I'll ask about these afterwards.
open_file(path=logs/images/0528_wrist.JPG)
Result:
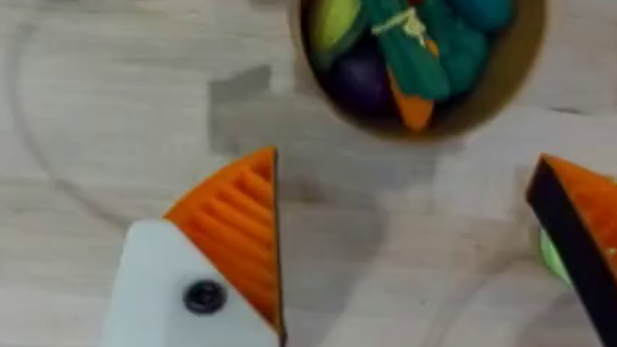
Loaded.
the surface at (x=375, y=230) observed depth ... 43 cm
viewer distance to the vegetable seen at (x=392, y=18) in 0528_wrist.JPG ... 33 cm
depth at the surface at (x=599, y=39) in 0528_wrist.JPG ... 43 cm
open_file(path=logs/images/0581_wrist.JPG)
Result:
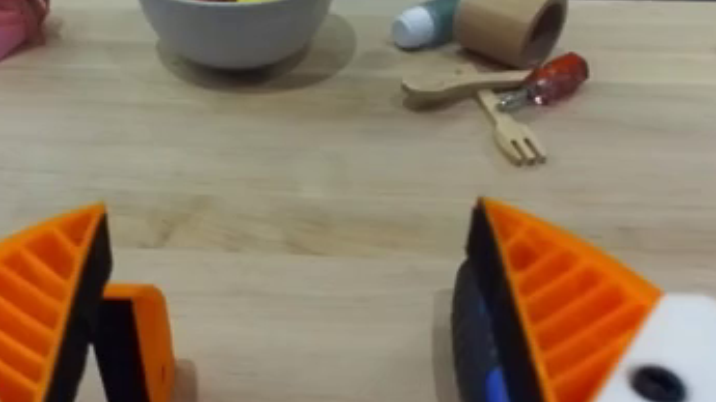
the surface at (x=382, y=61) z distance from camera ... 56 cm
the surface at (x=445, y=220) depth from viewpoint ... 43 cm
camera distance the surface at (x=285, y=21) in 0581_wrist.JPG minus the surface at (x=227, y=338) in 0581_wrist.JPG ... 13 cm
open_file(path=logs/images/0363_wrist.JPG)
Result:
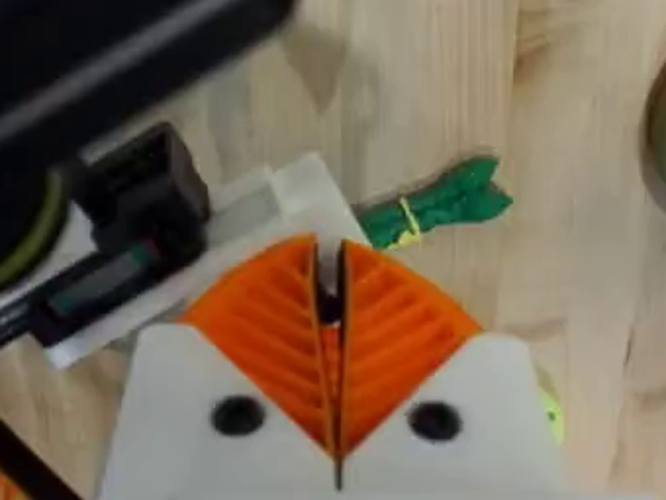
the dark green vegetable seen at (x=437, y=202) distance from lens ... 38 cm
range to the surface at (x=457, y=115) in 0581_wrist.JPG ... 51 cm
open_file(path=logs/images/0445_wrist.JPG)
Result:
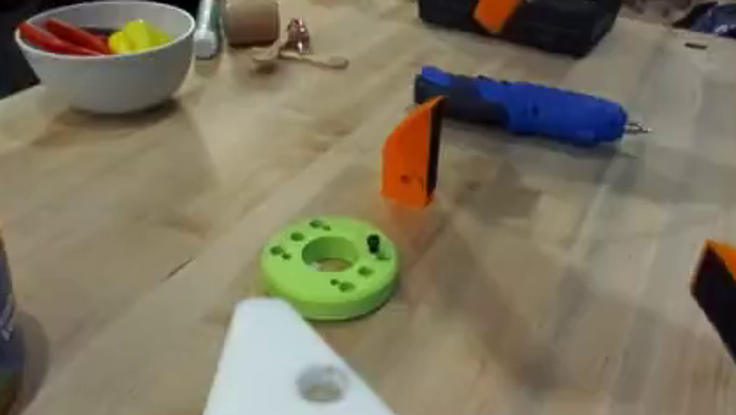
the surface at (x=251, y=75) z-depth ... 70 cm
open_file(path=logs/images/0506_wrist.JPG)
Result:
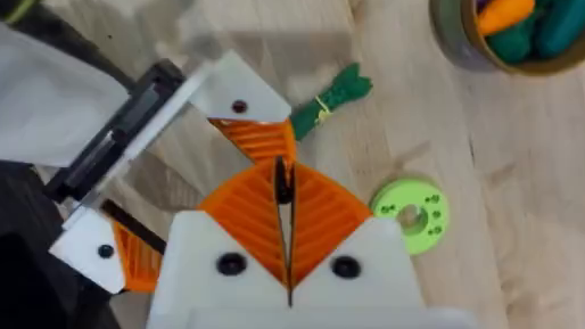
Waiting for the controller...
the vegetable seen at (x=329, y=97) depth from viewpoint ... 42 cm
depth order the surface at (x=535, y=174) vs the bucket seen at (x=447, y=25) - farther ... the surface at (x=535, y=174)
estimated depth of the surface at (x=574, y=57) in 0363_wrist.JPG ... 37 cm
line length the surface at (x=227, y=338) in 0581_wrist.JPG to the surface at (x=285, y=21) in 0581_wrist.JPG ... 23 cm
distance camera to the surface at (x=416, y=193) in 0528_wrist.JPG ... 43 cm
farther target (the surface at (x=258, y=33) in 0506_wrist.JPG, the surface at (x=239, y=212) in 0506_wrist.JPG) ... the surface at (x=258, y=33) in 0506_wrist.JPG
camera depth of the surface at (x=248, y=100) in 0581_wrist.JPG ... 51 cm
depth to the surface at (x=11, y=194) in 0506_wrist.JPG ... 123 cm
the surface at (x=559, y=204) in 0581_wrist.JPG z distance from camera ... 45 cm
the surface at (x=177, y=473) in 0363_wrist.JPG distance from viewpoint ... 13 cm
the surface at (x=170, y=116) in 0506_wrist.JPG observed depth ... 23 cm
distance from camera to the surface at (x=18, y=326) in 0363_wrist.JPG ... 18 cm
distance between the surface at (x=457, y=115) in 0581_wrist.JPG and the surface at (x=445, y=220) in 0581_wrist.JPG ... 11 cm
